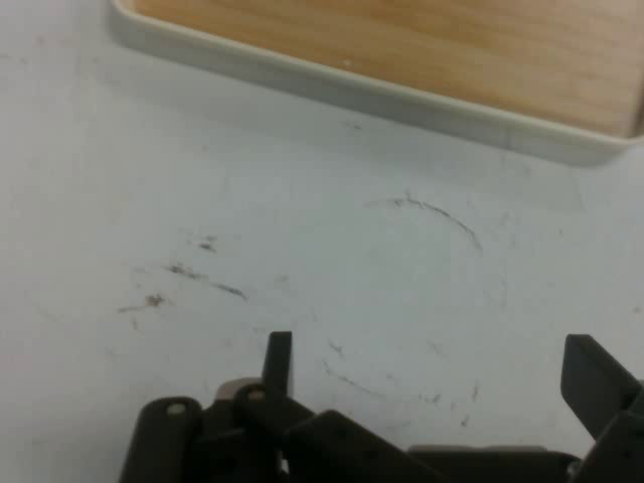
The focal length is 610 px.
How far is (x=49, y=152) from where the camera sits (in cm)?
33.5

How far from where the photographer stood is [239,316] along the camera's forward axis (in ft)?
1.06

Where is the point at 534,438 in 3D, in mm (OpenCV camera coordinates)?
(109, 102, 316)

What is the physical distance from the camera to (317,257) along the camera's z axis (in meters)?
0.33

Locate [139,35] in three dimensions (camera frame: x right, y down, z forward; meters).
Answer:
(-0.100, -0.112, 0.334)

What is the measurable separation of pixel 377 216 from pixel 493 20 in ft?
0.39

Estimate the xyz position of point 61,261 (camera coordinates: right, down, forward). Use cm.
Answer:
(-14.1, 1.1, 33.1)

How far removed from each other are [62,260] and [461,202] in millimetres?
216

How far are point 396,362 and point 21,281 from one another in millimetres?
207

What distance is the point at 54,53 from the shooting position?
0.34m

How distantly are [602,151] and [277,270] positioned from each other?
0.18 meters

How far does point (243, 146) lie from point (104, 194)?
0.262ft

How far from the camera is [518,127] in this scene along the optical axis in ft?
1.05

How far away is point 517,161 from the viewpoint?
0.32 m

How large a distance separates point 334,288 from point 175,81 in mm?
142

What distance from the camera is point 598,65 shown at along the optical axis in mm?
316

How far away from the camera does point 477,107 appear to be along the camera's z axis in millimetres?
318

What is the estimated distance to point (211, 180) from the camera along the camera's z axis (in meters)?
0.33
